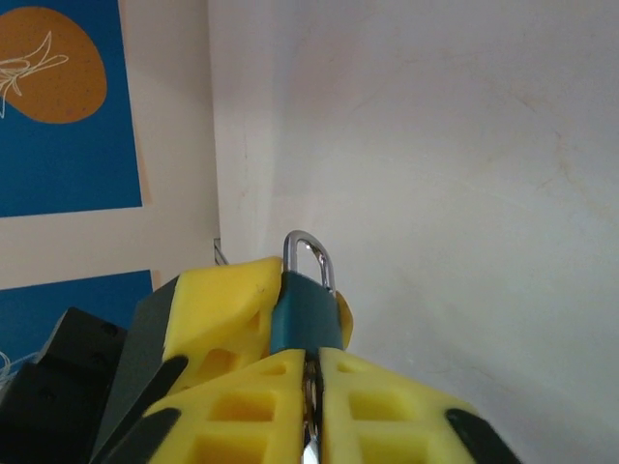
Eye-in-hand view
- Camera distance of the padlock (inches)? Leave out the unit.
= 4.1
